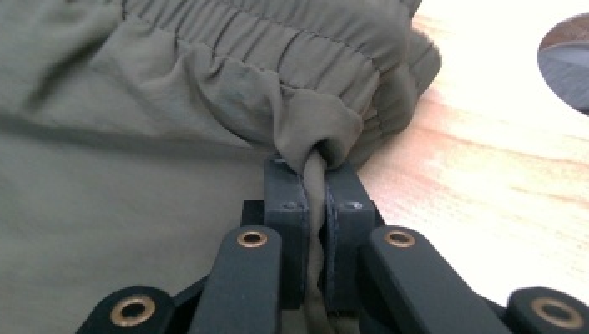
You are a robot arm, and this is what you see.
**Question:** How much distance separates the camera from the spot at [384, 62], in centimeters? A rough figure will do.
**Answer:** roughly 10cm

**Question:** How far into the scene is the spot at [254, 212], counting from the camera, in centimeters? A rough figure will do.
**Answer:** roughly 9cm

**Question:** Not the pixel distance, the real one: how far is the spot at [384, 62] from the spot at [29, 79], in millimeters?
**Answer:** roughly 126mm

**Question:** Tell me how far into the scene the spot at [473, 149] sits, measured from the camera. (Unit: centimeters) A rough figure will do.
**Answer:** roughly 12cm

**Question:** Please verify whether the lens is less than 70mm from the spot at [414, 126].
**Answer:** no

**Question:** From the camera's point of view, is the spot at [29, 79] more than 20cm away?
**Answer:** no

